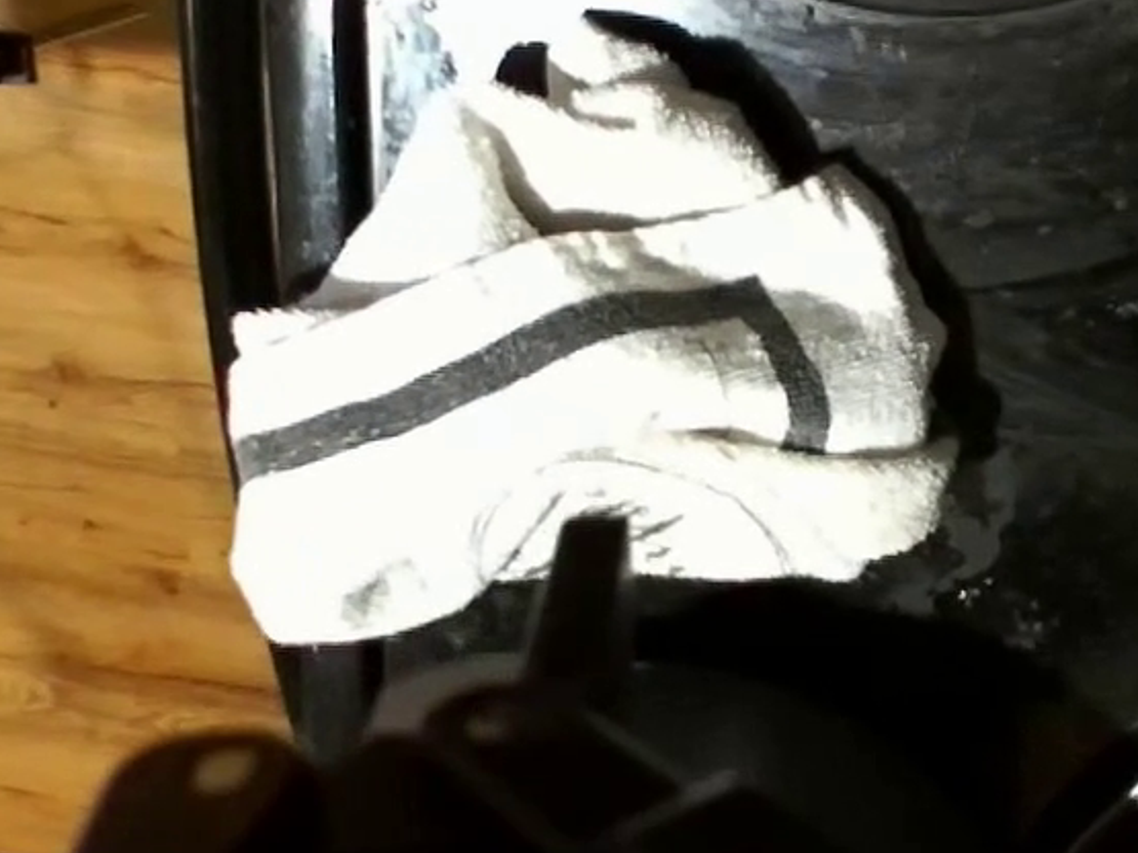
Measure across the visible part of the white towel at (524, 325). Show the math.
Physical span ~ 18.7 cm
Endpoints: (233, 362), (911, 278)
Span in pixels = sqrt((911 - 233)**2 + (362 - 278)**2) = 683 px
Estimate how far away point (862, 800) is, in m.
0.438
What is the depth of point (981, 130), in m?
0.403
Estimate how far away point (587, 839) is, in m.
0.096
